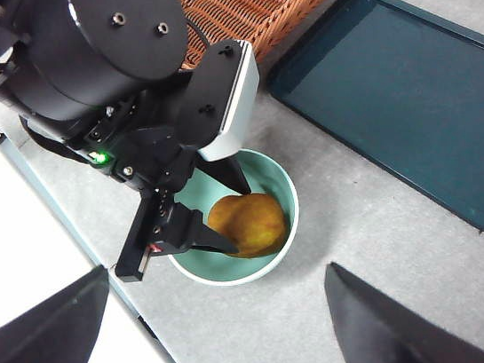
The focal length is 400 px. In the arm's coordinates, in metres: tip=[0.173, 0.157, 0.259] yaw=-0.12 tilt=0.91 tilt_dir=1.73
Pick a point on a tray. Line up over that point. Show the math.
Tray: at (397, 92)
Where the gripper would land: (310, 351)
Error right in the picture ≈ 0.106 m
Error up in the picture ≈ 0.226 m
Picture right, in the arm's axes = (cos(yaw), sin(yaw)) = (cos(-0.12), sin(-0.12)) = (0.993, -0.120)
Picture up, in the arm's axes = (-sin(yaw), cos(yaw)) = (0.120, 0.993)
Move = error right × picture right + error up × picture up = 0.106 × (0.993, -0.120) + 0.226 × (0.120, 0.993) = (0.132, 0.212) m
New position = tip + move = (0.173, 0.157) + (0.132, 0.212) = (0.305, 0.369) m
Distance to move = √(0.132² + 0.212²) = 0.250 m
Lined up already (within 0.02 m)? 0.250 ≥ 0.02, so no
